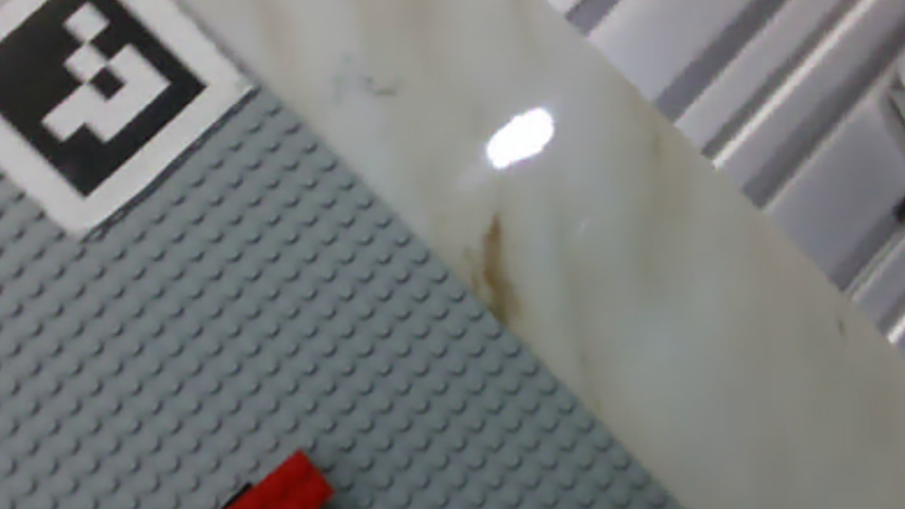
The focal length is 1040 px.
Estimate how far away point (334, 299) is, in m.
0.316
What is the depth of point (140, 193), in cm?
30.9
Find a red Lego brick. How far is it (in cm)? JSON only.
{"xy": [292, 493], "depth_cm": 29.4}
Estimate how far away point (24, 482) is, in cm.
29.8
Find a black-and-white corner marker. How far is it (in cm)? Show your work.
Pixel: (86, 82)
Edge pixels: (7, 5), (168, 165)
Apparent size = √((168 − 7)² + (165 − 5)²) = 227 px
Actual size ≈ 6.6 cm
Depth = focal length × actual size ÷ apparent size = 1040 × 6.6 ÷ 227 = 30.2 cm
